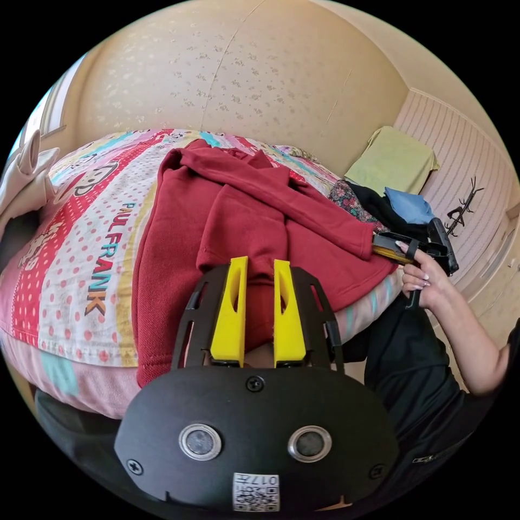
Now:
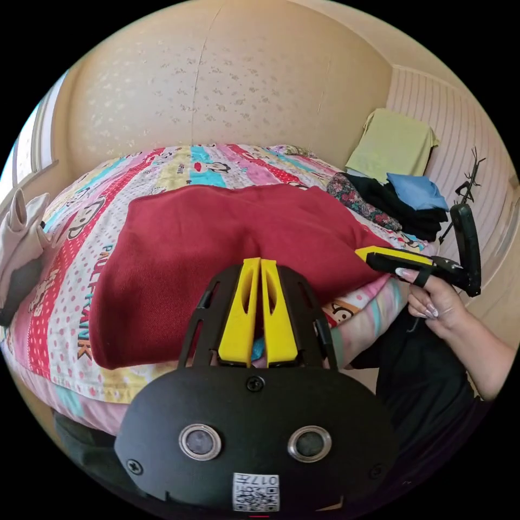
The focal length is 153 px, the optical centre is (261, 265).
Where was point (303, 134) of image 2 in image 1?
[310, 138]
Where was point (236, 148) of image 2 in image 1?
[244, 141]
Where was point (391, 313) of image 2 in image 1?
[383, 302]
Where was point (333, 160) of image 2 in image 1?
[334, 168]
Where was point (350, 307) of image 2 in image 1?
moved
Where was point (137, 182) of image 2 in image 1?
[151, 154]
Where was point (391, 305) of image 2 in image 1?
[383, 295]
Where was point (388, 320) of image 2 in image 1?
[381, 307]
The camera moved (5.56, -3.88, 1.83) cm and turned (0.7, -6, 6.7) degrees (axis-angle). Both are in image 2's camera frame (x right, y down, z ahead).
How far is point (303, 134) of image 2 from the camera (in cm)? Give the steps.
Match in image 1: (310, 138)
Lens distortion: too large to triangulate
Depth ≈ 131.8 cm
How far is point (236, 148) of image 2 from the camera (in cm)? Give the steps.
Match in image 1: (244, 141)
Lens distortion: too large to triangulate
Depth ≈ 109.9 cm
